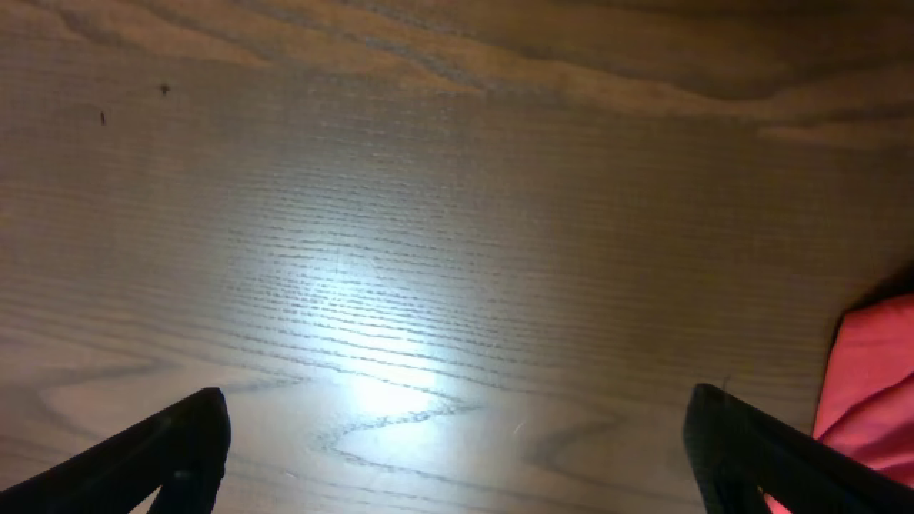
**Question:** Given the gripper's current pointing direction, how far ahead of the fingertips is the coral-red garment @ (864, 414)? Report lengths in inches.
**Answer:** 5.4 in

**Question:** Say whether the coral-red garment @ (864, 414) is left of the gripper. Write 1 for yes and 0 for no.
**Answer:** 0

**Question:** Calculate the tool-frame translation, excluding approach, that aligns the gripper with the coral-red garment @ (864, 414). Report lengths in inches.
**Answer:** 9.5 in right; 5.0 in down

